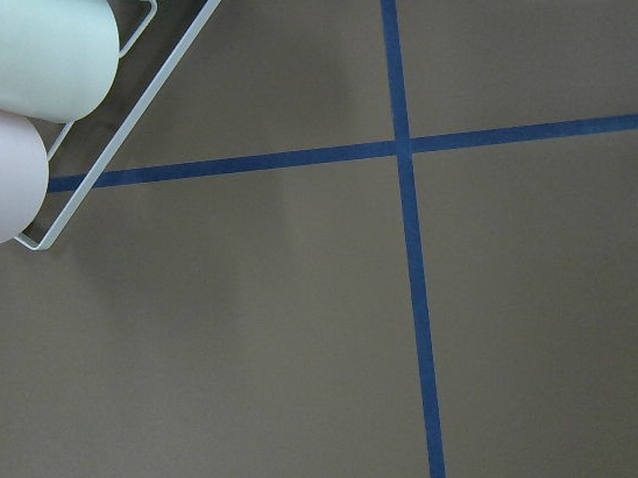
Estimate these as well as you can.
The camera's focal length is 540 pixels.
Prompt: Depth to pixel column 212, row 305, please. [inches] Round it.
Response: That's 14 inches.

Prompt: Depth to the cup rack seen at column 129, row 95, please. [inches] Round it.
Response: That's 14 inches.

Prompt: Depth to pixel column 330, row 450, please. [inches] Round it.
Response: That's 14 inches.

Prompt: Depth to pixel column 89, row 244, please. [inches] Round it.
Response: That's 14 inches.

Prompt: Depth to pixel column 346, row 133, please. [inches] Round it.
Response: That's 14 inches.

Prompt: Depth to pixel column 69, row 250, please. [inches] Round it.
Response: That's 14 inches.

